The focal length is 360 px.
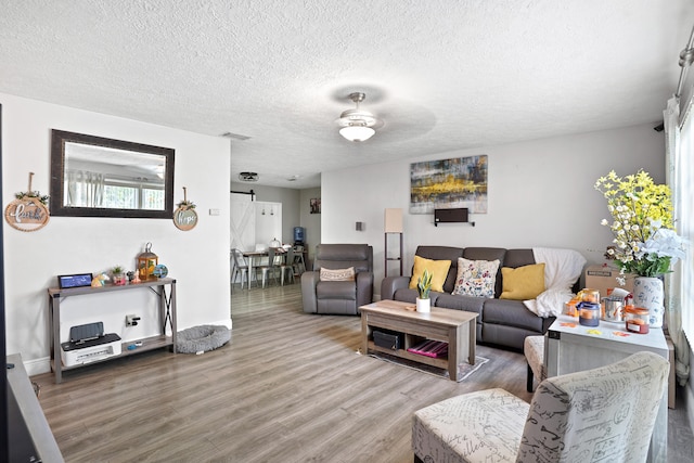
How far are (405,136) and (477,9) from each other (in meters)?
2.42

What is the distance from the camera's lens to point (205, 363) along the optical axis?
11.0ft

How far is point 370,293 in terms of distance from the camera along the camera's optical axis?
521 centimetres

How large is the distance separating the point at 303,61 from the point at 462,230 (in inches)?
135

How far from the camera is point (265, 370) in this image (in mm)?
3191

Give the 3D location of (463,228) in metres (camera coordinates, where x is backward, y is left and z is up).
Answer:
(-5.04, -1.61, 0.05)

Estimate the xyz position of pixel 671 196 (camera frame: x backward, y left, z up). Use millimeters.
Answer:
(-2842, -2536, 271)

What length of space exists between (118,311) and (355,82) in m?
3.10

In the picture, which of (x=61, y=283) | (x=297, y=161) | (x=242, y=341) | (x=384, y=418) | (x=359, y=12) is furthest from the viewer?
(x=297, y=161)

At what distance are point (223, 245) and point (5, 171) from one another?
203cm

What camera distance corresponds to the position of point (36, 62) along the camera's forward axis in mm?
2430

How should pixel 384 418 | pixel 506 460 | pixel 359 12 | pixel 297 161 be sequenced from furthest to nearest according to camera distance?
pixel 297 161
pixel 384 418
pixel 359 12
pixel 506 460

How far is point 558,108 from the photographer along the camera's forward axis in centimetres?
332

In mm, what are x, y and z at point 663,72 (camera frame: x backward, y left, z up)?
(-2566, -2229, 1124)

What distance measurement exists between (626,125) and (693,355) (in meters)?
2.49

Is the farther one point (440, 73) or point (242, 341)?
point (242, 341)

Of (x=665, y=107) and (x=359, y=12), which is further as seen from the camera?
(x=665, y=107)

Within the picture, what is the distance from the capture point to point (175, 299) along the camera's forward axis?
3.62m

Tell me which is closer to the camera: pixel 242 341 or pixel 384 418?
pixel 384 418

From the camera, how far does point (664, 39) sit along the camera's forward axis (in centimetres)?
213

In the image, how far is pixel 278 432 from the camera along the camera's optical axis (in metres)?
2.27

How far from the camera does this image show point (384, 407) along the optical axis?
2.57 meters

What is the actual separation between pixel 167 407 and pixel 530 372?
2677 millimetres
